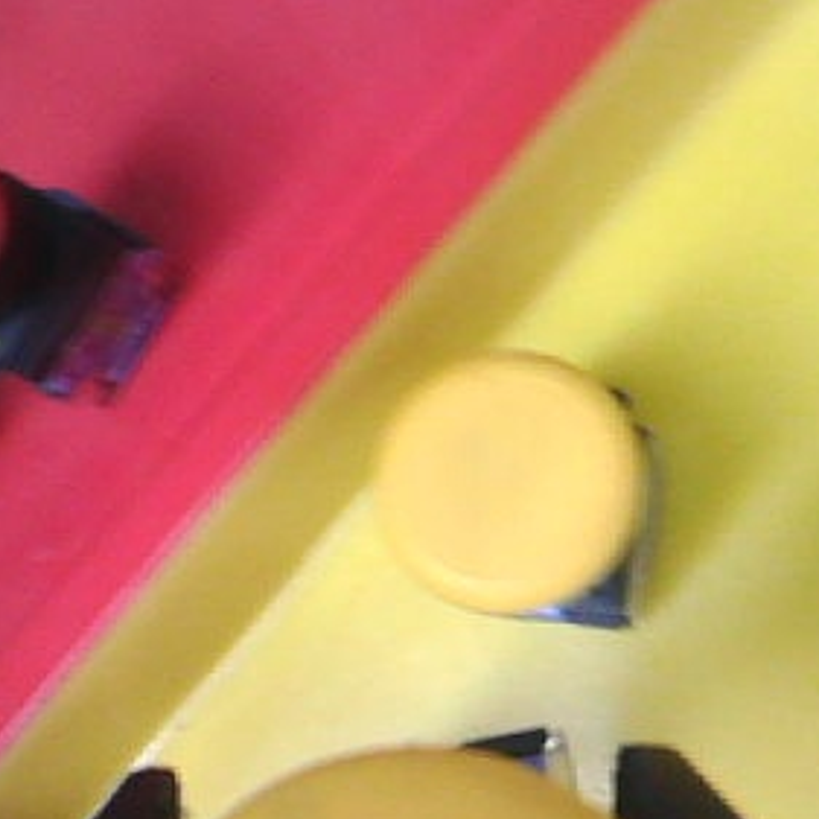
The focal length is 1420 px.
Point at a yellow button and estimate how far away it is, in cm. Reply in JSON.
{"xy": [508, 467], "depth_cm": 19.7}
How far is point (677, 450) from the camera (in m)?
0.264
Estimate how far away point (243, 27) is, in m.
0.301
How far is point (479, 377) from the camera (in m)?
0.200
